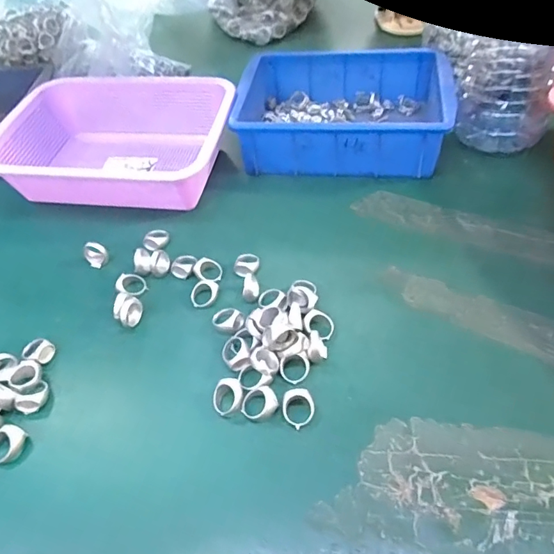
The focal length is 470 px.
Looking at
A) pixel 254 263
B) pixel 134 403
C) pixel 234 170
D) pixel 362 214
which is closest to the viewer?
pixel 134 403

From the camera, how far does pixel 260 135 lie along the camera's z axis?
0.51 m

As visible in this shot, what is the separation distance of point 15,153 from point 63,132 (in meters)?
0.07

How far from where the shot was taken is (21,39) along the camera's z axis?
0.65 m

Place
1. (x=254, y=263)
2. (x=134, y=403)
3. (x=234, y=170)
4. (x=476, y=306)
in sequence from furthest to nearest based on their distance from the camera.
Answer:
1. (x=234, y=170)
2. (x=254, y=263)
3. (x=476, y=306)
4. (x=134, y=403)

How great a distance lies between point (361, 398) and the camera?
0.36 metres

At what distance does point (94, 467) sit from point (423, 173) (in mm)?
433

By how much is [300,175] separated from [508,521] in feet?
1.29

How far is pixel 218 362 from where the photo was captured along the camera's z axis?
39.4cm

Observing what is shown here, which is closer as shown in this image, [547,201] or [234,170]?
[547,201]

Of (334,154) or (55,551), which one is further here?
(334,154)

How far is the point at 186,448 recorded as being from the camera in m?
0.35

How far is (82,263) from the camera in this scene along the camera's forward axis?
1.604 ft

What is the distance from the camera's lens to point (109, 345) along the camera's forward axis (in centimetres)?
41.5

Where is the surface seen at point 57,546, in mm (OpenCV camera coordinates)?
(-151, 185, 320)

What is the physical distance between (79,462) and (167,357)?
103 millimetres

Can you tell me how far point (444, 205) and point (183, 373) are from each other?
12.65 inches

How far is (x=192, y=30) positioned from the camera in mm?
848

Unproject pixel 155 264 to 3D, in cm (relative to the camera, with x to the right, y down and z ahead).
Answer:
(-12.1, -1.2, 46.2)

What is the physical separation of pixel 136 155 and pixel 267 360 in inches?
14.18

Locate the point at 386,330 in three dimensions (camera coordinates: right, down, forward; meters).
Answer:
(0.094, 0.046, 0.404)

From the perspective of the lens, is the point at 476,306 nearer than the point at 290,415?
No

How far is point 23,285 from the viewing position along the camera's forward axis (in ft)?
1.55
